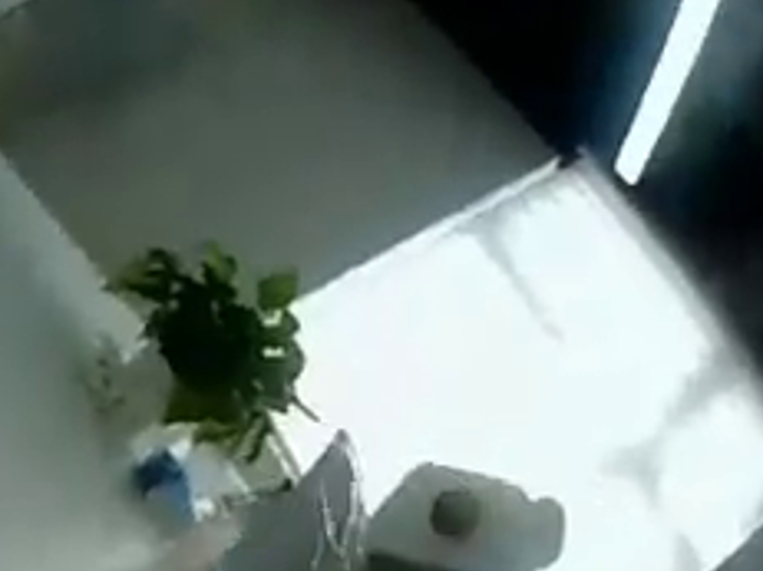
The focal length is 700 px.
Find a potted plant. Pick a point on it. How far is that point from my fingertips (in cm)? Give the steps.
Where the fingertips would meet: at (283, 559), depth ≈ 12.4 cm
Potted plant: at (219, 331), depth ≈ 110.2 cm
Ahead = object depth - fingertip depth = 110.2 - 12.4 = 97.8 cm
Right of the fingertips ≈ -12.0 cm
Down from the fingertips ≈ 1.5 cm
Total distance = sqrt(ahead^2 + right^2 + down^2) = sqrt(97.8^2 + (-12.0)^2 + 1.5^2) = 98.5 cm
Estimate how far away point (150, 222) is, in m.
2.789
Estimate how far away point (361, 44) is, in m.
3.059
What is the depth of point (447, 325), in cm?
261.2
